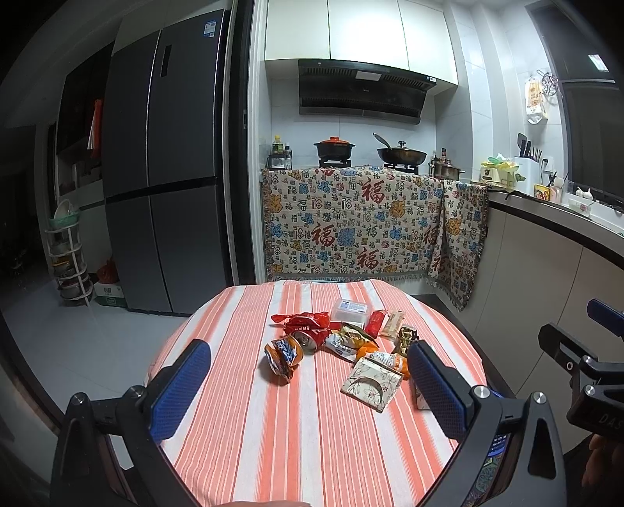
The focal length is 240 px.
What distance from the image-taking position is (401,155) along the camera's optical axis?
131.4 centimetres

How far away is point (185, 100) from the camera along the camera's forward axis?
0.956m

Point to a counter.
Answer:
[545,234]

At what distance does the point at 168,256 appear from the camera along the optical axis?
1307mm

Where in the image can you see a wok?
[401, 154]

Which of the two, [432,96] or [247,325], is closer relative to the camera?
[247,325]

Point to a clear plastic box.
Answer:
(350, 309)

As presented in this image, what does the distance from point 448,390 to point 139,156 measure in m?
1.603

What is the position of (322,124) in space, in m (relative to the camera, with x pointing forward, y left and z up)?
(1.632, -0.115, 1.094)

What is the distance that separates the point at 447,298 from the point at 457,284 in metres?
0.178

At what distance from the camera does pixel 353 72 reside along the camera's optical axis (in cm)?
129.1

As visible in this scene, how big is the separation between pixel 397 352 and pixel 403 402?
119 mm

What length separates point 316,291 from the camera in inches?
26.86

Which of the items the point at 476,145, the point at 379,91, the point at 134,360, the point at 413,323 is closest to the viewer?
the point at 413,323

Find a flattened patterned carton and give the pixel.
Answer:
(370, 383)

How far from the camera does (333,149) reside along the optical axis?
4.481ft

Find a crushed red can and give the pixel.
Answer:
[307,341]

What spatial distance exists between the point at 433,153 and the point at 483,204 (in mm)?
1110

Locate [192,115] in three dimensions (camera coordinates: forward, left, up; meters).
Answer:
(0.994, 0.619, 0.808)

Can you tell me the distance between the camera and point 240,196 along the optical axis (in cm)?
115.3

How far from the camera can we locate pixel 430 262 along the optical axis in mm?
1314

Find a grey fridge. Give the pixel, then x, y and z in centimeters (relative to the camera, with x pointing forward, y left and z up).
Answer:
(164,164), at (108.7, 80.9, 56.8)

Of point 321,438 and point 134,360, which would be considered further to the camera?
point 134,360
